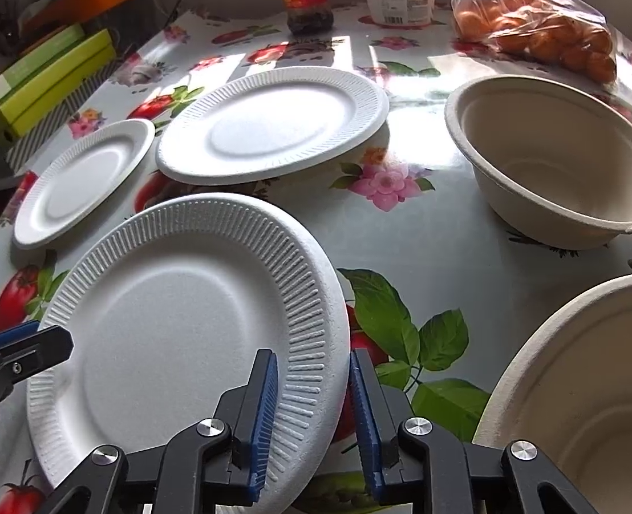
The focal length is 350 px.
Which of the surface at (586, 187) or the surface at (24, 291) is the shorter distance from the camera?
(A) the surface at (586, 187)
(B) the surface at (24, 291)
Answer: A
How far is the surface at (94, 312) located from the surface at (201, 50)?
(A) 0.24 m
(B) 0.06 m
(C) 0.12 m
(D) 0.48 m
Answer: D
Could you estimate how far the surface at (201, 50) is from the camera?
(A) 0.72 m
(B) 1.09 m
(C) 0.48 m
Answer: C
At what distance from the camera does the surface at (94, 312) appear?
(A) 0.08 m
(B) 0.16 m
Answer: B
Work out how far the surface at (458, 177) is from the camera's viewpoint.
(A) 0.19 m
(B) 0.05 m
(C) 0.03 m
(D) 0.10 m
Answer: A
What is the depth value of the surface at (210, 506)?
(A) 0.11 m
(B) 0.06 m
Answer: B
